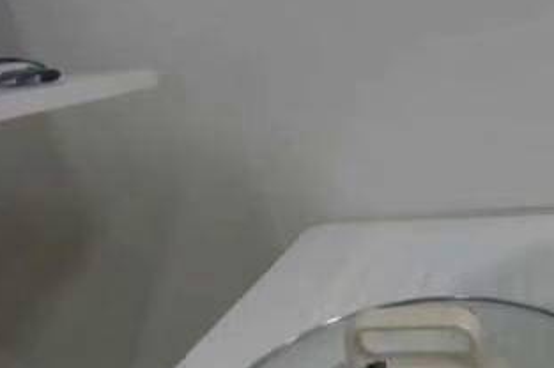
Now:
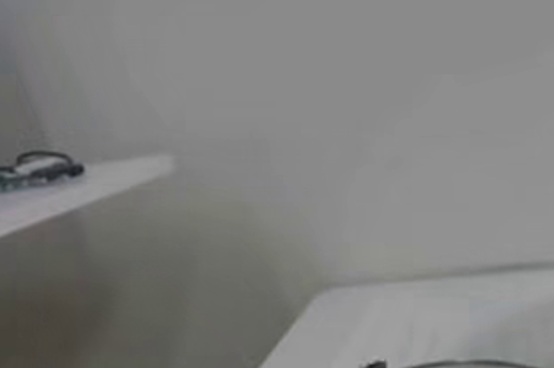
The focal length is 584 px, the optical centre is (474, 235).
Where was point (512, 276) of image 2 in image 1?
[511, 219]
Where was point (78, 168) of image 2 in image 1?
[53, 74]
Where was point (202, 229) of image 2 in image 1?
[189, 154]
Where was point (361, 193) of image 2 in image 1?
[358, 124]
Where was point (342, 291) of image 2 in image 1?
[333, 226]
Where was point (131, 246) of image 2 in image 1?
[114, 169]
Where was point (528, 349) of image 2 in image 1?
[526, 289]
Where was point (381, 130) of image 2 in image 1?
[381, 56]
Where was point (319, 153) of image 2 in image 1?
[315, 78]
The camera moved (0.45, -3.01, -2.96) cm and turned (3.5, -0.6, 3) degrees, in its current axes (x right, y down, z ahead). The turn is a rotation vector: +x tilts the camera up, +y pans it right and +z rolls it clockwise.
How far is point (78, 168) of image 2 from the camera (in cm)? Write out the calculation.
Match in image 1: (53, 74)
Lens distortion: too large to triangulate
Estimated depth ≈ 57.3 cm
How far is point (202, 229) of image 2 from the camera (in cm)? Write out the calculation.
Match in image 1: (189, 154)
Lens distortion: small
With the camera's turn undone = (189, 154) rotated by (-3.5, 0.6, -3) degrees = (195, 205)
Parallax in y = 205 - 229 = -24 px
Pixels from centre = 205 - 235 = -30 px
Depth = (focal length × move down - pixels from centre × move ahead) / parallax = (584 × (-3.01) - (-30) × (-2.96)) / (-24) = (-1757.84 - 88.8) / (-24) = -1846.64 / (-24) = 76.9 cm
